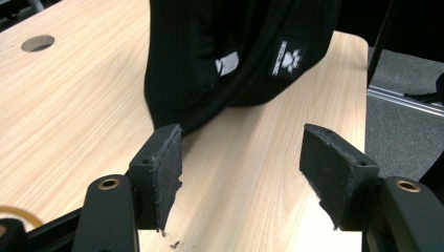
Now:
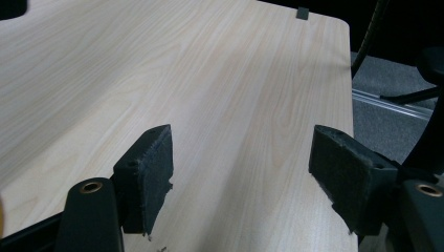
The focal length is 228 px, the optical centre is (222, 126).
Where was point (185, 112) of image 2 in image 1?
[204, 151]
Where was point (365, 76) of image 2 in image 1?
[389, 71]
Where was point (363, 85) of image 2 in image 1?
[386, 82]
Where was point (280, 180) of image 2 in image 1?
[291, 223]
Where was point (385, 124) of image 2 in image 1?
[408, 124]
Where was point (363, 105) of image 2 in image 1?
[385, 104]
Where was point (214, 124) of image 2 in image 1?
[230, 163]
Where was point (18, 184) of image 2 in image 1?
hidden
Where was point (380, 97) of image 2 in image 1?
[404, 95]
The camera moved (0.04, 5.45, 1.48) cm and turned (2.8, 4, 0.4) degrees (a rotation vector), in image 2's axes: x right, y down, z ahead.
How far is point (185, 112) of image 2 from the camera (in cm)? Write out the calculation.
Same point in image 1: (204, 151)
Lens distortion: small
Without the rotation = (204, 151) rotated by (-2.8, -4, -0.4) degrees = (188, 163)
Disparity in y = 163 - 112 = 51 px
Pixels from centre = 163 - 126 = 37 px
Depth = (focal length * move down - pixels from centre * move ahead) / disparity = (228 * 5.45 - 37 * 1.48) / 51 = (1242.6 - 54.76) / 51 = 1187.84 / 51 = 23.3 cm
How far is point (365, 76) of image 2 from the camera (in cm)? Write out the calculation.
Same point in image 1: (389, 71)
Lens distortion: small
Without the rotation = (389, 71) rotated by (-2.8, -4, -0.4) degrees = (364, 84)
Disparity in y = 84 - 76 = 8 px, too small to triangulate
Estimated depth ~ 150.4 cm
